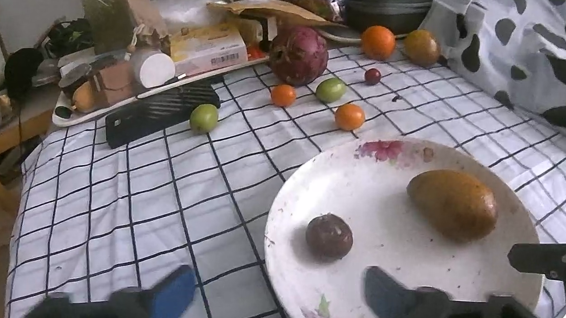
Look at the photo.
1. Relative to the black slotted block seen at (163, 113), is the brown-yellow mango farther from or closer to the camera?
Closer.
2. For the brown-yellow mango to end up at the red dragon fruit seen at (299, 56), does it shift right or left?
Left.
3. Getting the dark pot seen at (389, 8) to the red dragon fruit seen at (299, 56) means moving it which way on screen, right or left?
Left.
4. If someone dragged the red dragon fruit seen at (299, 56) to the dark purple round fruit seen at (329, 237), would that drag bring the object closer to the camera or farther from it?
Closer.
